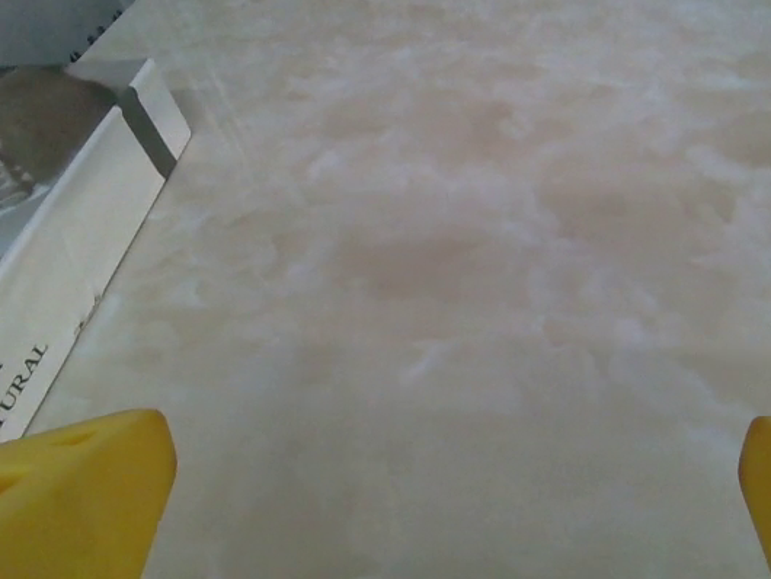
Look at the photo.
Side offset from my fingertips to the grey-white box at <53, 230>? 12.8 cm left to line up with the grey-white box at <53, 230>.
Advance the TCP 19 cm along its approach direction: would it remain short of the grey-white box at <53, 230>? no
